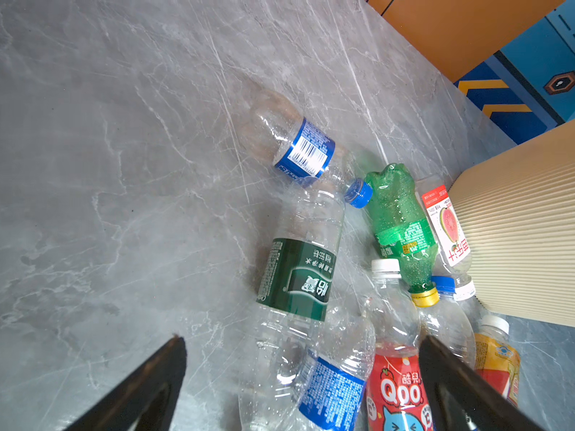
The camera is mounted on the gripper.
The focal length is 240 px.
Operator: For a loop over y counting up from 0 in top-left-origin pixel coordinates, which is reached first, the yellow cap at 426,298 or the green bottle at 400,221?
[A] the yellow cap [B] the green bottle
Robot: [B] the green bottle
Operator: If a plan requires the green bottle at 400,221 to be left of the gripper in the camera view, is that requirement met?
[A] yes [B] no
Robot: [B] no
